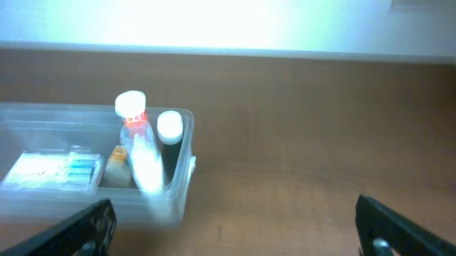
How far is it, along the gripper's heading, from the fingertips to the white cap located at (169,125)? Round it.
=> About 18 centimetres.
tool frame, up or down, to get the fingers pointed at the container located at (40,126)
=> Down.
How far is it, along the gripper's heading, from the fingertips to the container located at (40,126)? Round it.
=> About 27 centimetres.
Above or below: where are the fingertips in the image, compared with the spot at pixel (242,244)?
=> Above.
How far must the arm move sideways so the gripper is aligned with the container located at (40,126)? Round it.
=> 31 centimetres left.
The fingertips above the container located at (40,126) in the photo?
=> No.
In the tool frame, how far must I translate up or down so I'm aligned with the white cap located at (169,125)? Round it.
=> 4 centimetres down.
